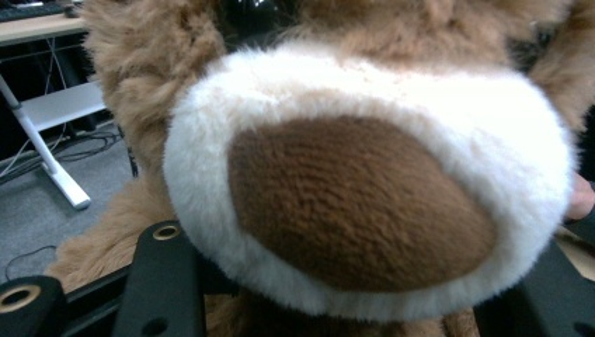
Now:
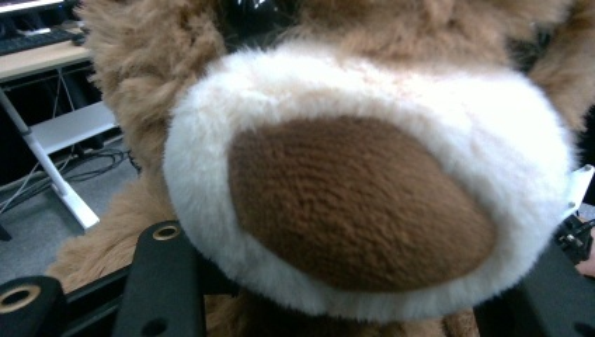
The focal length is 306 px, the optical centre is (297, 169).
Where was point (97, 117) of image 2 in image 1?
[90, 96]
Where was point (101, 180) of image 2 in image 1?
[92, 161]
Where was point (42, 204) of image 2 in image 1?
[31, 182]
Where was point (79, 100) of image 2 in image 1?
[71, 78]
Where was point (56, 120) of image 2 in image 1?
[48, 97]
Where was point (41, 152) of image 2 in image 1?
[31, 128]
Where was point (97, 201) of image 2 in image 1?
[87, 180]
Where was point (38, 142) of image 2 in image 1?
[28, 118]
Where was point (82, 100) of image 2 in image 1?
[74, 78]
